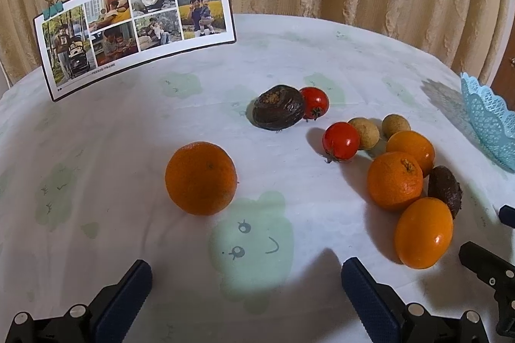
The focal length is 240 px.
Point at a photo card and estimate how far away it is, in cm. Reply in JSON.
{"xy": [134, 28], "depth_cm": 24.2}
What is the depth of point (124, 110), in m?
0.204
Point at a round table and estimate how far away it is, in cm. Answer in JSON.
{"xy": [287, 324], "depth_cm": 10.0}
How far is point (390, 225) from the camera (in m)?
0.131
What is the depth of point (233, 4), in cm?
48.4
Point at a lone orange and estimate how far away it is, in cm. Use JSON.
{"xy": [201, 178], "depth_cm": 11.4}
